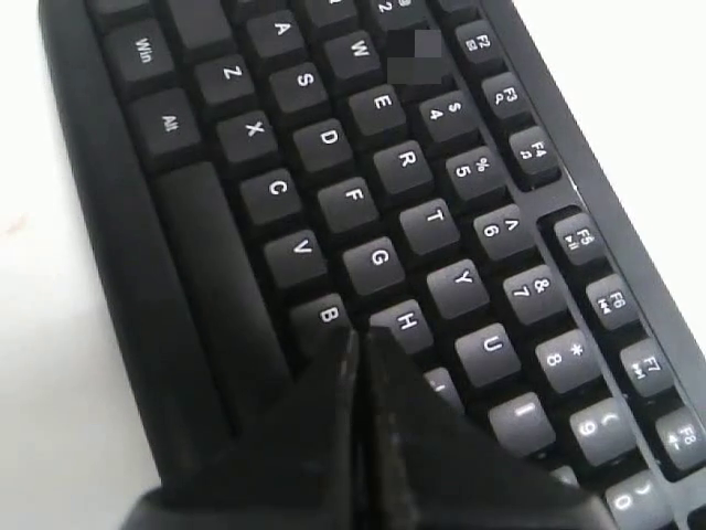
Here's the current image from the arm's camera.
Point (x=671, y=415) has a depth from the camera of 14 centimetres.
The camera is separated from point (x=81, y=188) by 16 centimetres.
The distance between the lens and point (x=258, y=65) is 16 centimetres.
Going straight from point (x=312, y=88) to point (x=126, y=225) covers 7 centimetres.
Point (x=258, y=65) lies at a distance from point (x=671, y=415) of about 15 centimetres.
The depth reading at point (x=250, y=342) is 14 centimetres.
